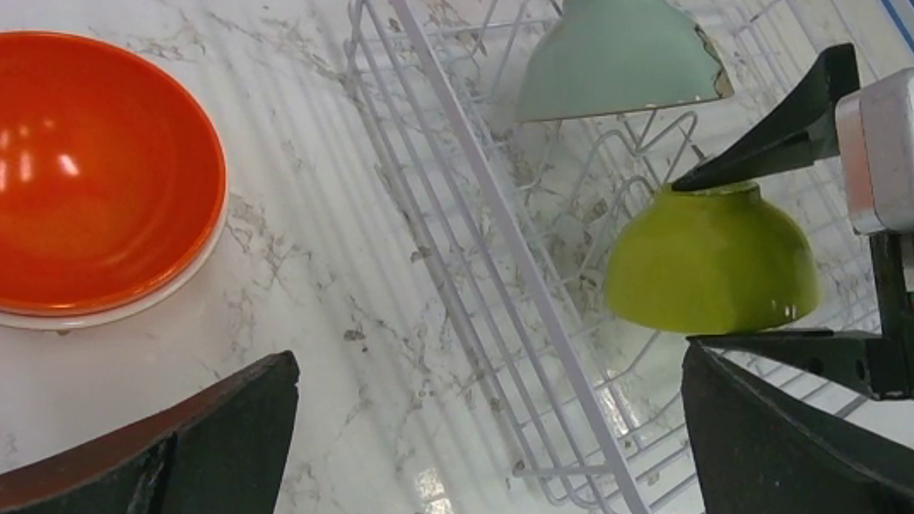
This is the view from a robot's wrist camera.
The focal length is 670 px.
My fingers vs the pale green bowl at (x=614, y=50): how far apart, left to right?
Maybe 61 millimeters right.
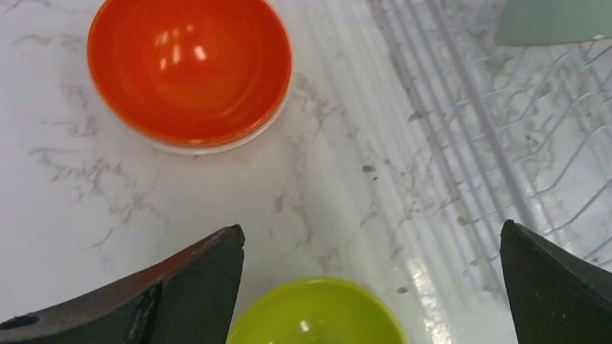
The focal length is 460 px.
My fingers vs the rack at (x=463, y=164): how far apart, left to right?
Maybe 74 millimeters right.
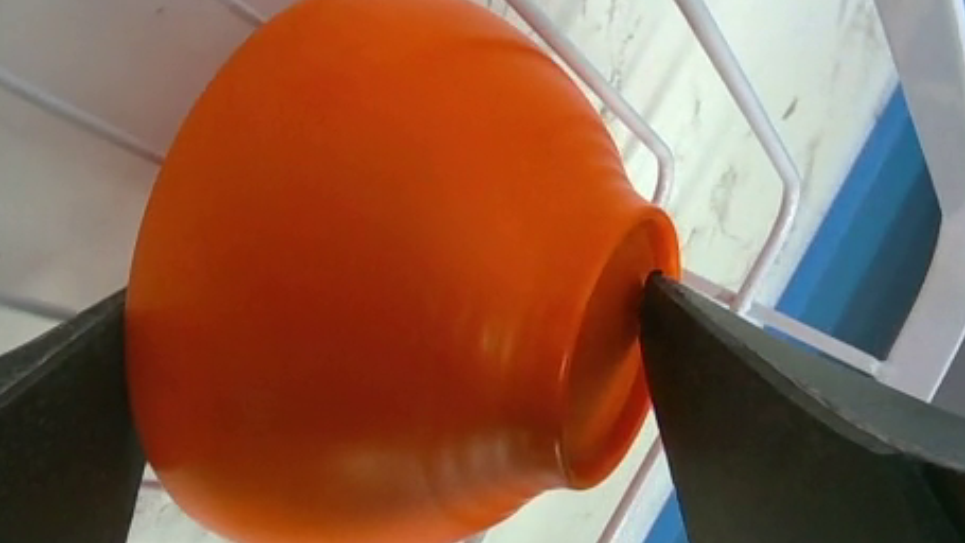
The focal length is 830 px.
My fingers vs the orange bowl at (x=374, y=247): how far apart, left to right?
Maybe 3 millimeters left.
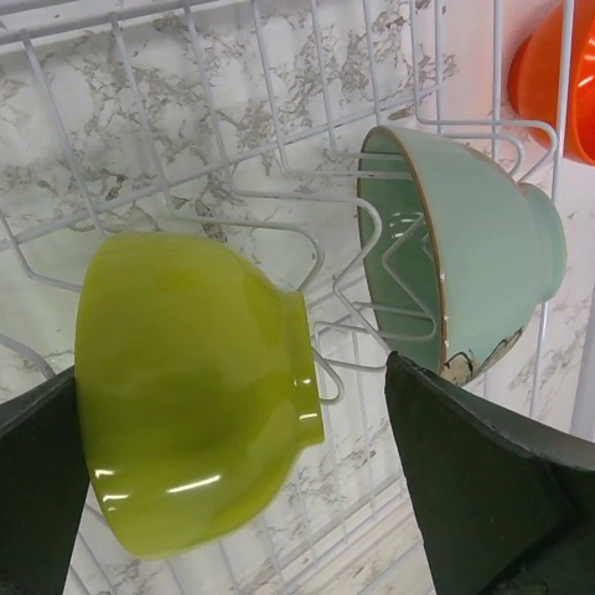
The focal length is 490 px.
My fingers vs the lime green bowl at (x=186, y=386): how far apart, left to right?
Maybe 15 millimeters left.
